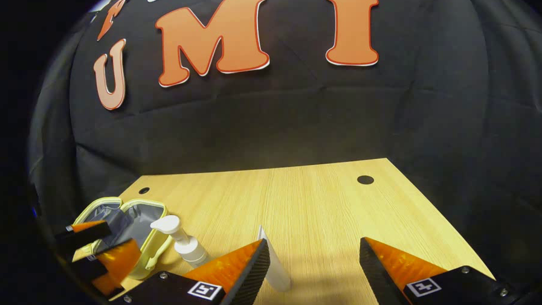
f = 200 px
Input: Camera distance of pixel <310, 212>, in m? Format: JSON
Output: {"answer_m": 0.460}
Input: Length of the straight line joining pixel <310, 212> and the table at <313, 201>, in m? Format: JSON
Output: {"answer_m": 0.050}
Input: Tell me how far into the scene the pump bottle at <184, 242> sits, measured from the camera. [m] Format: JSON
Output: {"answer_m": 0.226}
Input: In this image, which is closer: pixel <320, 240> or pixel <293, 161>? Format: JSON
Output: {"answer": "pixel <320, 240>"}
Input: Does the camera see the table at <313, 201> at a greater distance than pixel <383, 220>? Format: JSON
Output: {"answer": true}
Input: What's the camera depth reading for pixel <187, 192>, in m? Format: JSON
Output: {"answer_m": 0.626}
